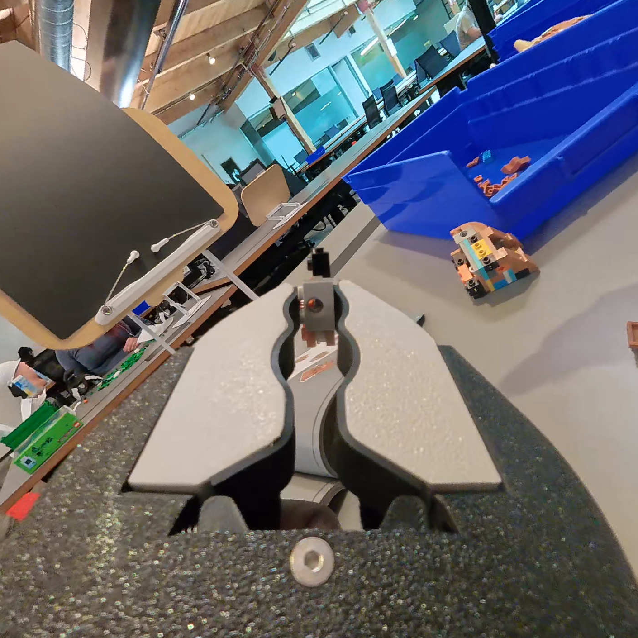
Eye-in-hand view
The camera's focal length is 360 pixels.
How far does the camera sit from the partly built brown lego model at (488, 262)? 26.2 centimeters
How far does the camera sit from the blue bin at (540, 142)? 45.3 centimeters
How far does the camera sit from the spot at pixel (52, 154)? 49.2 centimeters
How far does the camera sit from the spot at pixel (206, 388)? 8.3 centimeters
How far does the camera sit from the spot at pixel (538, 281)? 26.2 centimeters
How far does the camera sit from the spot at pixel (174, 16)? 418.5 centimeters
